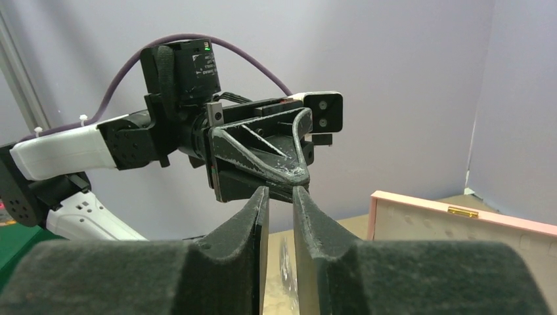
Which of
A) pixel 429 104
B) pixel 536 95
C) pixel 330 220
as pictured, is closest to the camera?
pixel 330 220

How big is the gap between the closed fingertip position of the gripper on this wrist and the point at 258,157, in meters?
0.049

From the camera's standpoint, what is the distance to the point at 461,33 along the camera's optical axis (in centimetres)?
68.8

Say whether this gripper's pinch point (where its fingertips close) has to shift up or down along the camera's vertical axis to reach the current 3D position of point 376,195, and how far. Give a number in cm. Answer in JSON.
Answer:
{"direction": "down", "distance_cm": 3.2}

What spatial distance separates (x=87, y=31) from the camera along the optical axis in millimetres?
561

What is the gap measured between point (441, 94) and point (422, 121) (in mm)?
81

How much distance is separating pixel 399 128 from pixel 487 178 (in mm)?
292

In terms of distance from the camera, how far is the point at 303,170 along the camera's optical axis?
0.171 metres

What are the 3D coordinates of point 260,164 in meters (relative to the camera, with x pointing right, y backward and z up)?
(-0.014, -0.176, -0.001)

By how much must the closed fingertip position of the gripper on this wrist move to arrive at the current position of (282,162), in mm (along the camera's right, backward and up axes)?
(1, -32, 15)

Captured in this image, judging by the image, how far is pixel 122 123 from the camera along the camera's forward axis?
0.990 feet

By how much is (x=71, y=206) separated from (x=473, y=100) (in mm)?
922

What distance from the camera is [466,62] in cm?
71.7

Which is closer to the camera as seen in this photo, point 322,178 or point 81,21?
point 81,21

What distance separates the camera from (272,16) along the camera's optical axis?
0.602m

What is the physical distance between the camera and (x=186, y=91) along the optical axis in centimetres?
26.7

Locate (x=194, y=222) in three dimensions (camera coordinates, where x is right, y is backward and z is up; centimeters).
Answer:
(-23.4, -74.9, -15.9)

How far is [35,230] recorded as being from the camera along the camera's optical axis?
2.175 ft

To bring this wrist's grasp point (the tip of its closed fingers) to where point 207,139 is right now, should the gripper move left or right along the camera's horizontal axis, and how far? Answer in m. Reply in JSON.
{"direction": "left", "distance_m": 0.057}

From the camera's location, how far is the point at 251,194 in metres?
0.196

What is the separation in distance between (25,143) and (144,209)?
1.232 feet

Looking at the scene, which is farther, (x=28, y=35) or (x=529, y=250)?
(x=28, y=35)

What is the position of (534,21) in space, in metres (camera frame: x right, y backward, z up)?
(0.527, -0.593, 0.296)

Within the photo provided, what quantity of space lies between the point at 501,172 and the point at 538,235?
0.522 m

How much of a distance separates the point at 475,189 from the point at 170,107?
0.877m

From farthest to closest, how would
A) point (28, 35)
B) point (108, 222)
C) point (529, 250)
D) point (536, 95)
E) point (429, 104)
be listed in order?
point (429, 104) → point (536, 95) → point (28, 35) → point (108, 222) → point (529, 250)

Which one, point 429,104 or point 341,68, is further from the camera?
point 429,104
